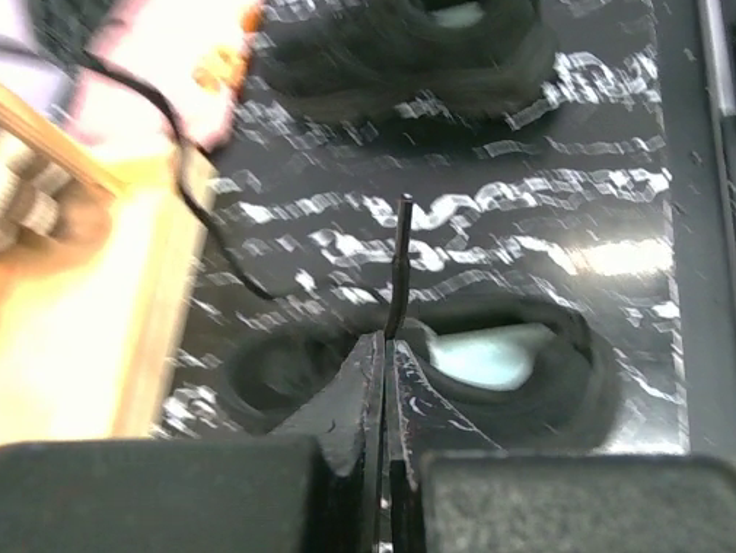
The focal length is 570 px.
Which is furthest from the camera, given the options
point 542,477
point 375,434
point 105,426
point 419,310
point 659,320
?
point 105,426

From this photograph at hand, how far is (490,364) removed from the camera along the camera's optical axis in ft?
1.122

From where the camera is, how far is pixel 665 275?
391 mm

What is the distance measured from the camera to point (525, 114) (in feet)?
1.607

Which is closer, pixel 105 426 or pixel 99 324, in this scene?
pixel 105 426

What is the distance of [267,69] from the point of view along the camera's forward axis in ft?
1.800

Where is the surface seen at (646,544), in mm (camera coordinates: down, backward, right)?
(15, -31, 16)

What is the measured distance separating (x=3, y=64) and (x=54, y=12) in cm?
67.8

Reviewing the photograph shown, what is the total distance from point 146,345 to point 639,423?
385 millimetres

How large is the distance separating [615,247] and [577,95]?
15.1 cm

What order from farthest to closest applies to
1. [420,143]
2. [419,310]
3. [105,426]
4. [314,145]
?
[314,145] → [420,143] → [105,426] → [419,310]

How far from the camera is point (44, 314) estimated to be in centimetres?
58.1

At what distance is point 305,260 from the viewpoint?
0.505 metres

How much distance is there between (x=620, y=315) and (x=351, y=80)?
30.1 centimetres

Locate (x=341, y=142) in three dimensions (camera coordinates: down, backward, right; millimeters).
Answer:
(-129, -550, -25)

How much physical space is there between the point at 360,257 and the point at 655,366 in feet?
0.795

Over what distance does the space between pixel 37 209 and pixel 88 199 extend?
5.3 centimetres

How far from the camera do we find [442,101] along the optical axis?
51.5 centimetres

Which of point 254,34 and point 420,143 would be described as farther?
point 254,34

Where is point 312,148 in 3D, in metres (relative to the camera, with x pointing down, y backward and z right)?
(-0.125, -0.560, -0.053)

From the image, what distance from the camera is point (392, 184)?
0.507 m

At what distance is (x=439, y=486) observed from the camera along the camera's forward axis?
0.037 m

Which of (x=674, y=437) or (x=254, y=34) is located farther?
(x=254, y=34)
